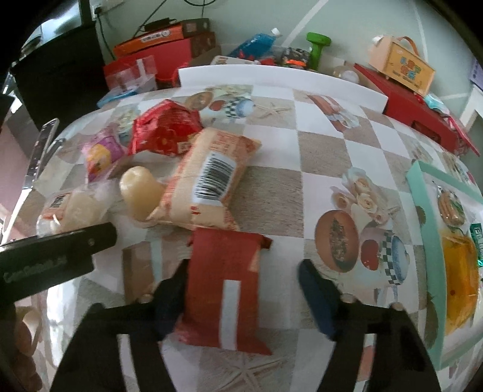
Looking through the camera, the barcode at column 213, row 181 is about 11.3 centimetres away.
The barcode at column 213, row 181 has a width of 1.9 centimetres.
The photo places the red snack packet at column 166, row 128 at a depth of 14.5 centimetres.
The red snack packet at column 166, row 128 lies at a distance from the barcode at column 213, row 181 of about 8.3 centimetres.
